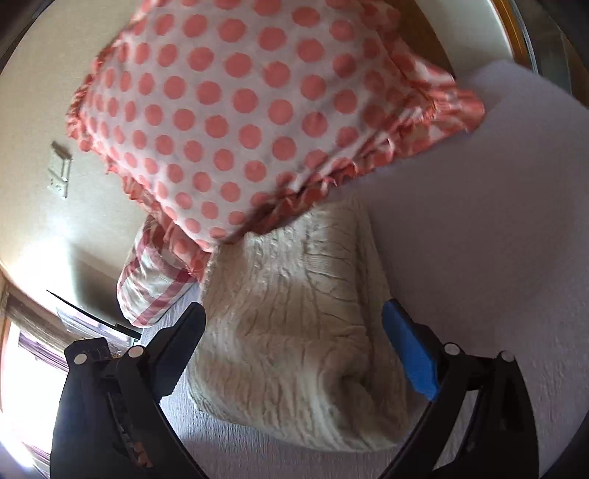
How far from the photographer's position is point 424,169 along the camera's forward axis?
196mm

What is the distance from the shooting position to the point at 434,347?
2.66 inches

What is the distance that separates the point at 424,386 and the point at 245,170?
26.7cm

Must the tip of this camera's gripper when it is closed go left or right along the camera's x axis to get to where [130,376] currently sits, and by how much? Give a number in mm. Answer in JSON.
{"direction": "left", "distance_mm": 56}

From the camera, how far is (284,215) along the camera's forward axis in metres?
0.326

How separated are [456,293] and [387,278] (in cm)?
6.2

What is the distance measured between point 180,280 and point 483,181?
19.69 inches

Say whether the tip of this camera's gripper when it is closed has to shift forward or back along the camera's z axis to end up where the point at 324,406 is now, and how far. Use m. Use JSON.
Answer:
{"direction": "back", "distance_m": 0.040}

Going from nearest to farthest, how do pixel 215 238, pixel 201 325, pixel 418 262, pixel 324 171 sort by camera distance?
pixel 201 325 < pixel 418 262 < pixel 324 171 < pixel 215 238

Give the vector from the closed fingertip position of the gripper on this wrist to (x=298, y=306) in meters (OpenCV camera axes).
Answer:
(0.003, 0.013, 0.040)

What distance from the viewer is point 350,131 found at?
227mm

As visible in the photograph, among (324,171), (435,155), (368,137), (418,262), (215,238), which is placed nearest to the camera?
(418,262)

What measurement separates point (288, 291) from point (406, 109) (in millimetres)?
253

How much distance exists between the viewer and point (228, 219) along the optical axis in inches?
12.23

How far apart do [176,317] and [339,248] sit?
440 millimetres

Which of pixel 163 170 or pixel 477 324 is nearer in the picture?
pixel 477 324

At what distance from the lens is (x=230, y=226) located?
31.9 centimetres

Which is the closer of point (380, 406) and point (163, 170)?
point (380, 406)

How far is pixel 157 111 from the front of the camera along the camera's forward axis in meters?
0.202

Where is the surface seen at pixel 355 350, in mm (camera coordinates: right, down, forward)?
(36, 63, 117)

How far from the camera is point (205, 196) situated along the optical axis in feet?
0.941

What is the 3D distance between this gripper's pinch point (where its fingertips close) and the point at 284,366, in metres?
0.040

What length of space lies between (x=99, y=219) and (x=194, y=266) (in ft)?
1.291

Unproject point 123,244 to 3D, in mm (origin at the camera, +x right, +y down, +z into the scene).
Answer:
(-531, 10, 566)

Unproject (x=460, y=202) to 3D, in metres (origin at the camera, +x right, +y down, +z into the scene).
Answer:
(0.145, -0.034, 0.155)

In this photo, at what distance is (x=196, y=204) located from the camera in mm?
295

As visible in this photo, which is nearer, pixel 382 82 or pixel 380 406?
pixel 380 406
